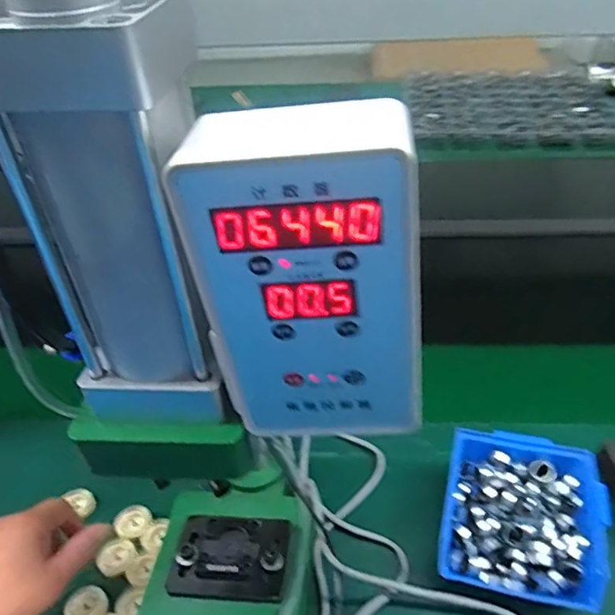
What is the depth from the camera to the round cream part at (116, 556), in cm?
50.5
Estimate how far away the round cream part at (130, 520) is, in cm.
53.5
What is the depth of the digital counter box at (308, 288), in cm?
25.6
